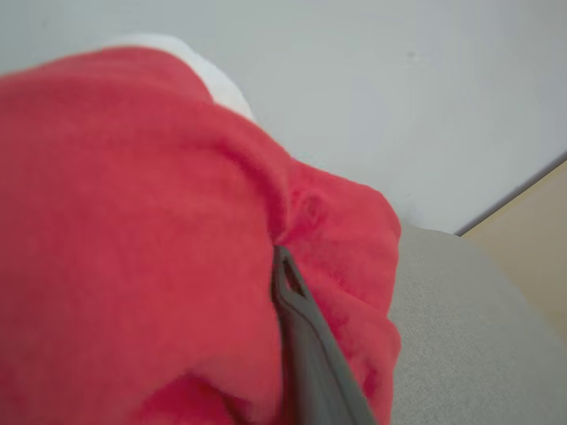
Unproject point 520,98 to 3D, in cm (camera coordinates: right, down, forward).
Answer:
(39.9, -19.2, 51.9)

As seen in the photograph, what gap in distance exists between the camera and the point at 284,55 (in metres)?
0.33

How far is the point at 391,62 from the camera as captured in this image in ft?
1.25

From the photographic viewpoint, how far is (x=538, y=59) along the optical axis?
464mm

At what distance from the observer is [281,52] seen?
32.2cm

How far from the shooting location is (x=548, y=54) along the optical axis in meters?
0.46

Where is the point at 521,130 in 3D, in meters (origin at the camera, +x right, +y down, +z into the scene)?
(0.461, -0.158, 0.595)

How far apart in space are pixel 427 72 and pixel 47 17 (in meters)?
0.45

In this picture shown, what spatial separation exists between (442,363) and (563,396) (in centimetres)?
19.9

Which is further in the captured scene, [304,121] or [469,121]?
[469,121]

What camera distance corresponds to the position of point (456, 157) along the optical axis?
22.49 inches

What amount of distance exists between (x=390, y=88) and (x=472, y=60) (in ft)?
0.41

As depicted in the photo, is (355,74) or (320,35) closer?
(320,35)

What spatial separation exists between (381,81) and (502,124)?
1.021 ft

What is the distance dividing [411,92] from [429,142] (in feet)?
0.41

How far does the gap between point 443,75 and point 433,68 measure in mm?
27

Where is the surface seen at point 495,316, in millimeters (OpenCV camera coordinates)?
(262, 129, 361)

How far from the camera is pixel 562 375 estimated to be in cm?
33.0

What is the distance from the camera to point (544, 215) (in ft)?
2.80

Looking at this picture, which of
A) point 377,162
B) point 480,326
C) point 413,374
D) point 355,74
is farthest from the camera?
point 377,162

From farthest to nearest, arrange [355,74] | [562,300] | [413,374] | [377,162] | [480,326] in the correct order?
[562,300], [377,162], [355,74], [480,326], [413,374]

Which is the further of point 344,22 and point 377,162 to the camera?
point 377,162

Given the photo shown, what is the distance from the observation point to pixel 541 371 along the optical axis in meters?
0.30
